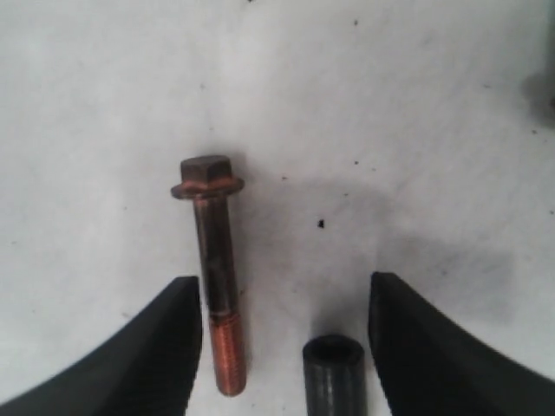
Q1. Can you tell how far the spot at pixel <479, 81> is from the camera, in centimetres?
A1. 11.8 cm

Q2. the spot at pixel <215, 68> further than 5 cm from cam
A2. Yes

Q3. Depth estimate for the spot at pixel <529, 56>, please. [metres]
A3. 0.115 m

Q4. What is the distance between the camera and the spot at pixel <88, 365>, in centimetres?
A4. 7.5 cm

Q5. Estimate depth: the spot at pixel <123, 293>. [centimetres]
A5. 14.5 cm

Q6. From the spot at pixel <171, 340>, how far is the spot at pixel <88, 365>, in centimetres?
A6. 1.6 cm

